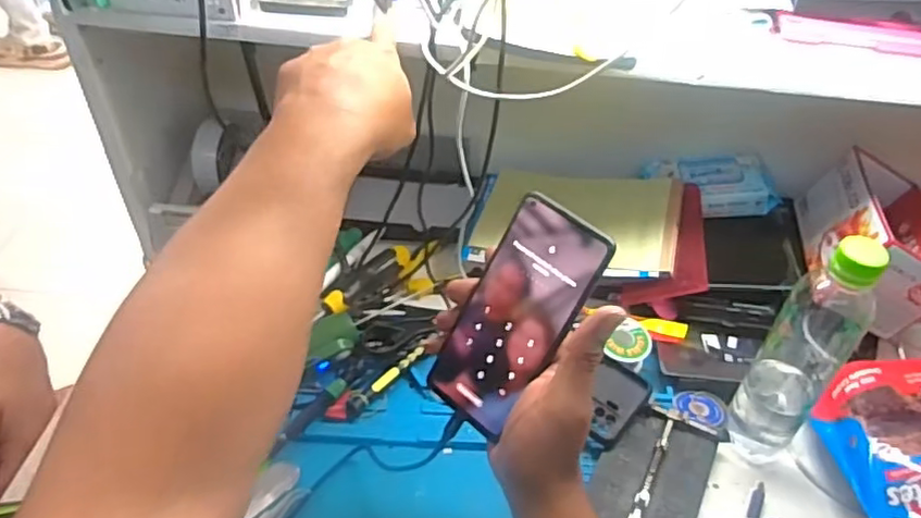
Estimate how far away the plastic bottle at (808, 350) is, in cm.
53.0
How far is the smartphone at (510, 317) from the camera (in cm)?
43.8
